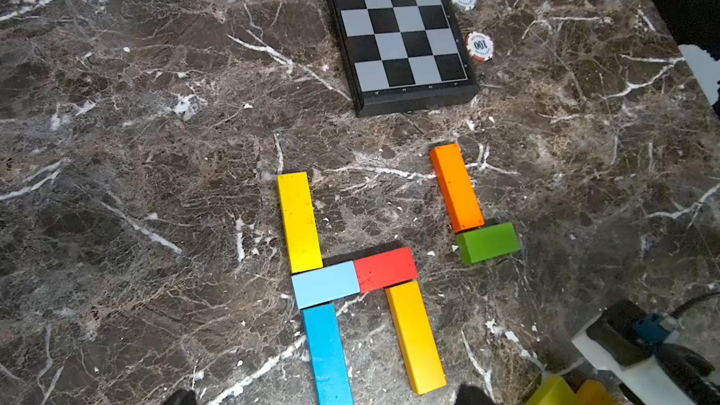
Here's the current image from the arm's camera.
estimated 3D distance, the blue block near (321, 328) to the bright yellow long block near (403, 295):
8.3 centimeters
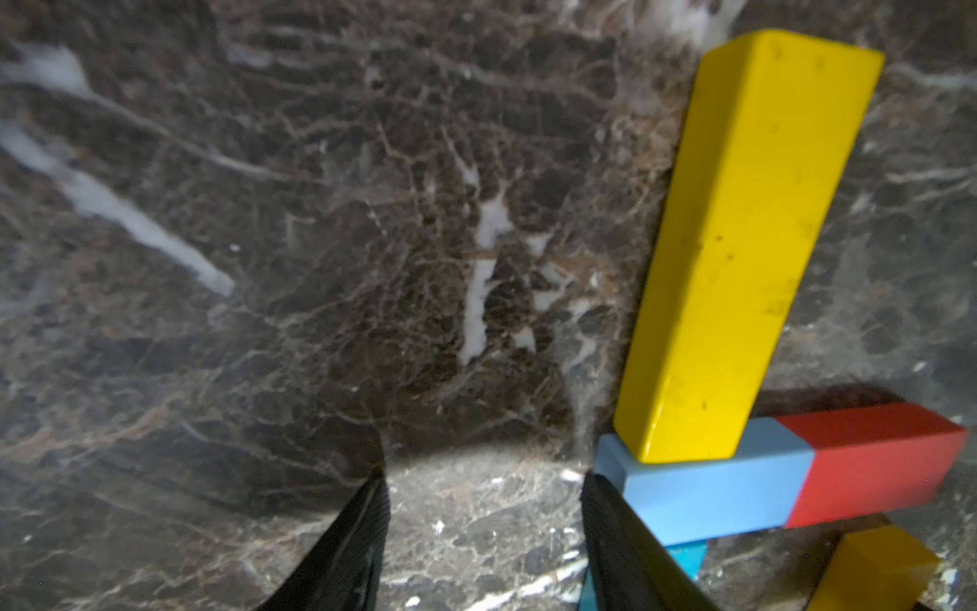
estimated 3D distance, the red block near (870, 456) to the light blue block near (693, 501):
5.9 centimeters
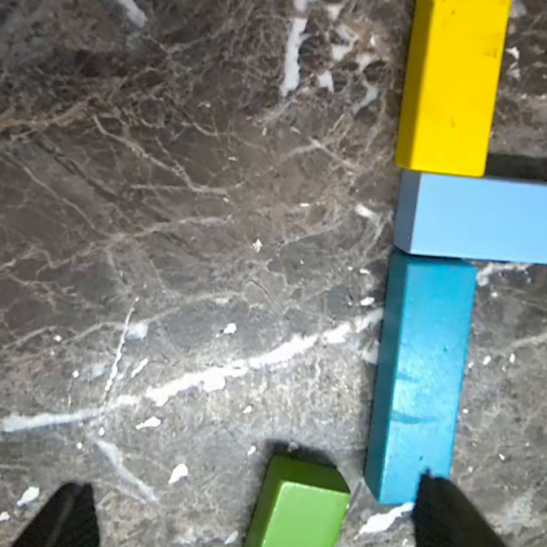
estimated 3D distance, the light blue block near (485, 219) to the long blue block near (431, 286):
3.0 centimeters
